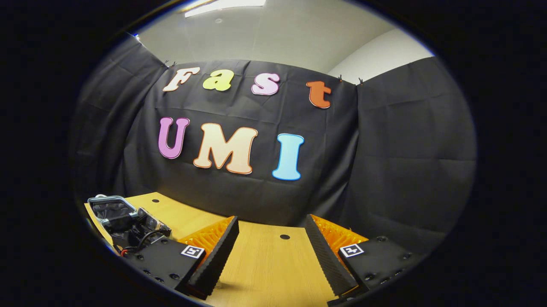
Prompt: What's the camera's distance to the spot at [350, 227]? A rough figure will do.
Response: about 71 centimeters

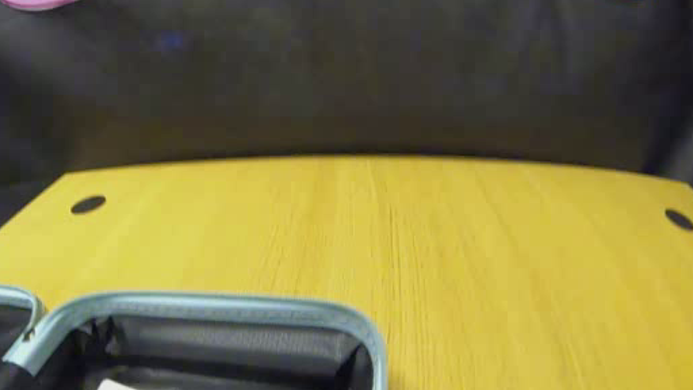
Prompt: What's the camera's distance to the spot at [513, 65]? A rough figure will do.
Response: about 58 centimeters

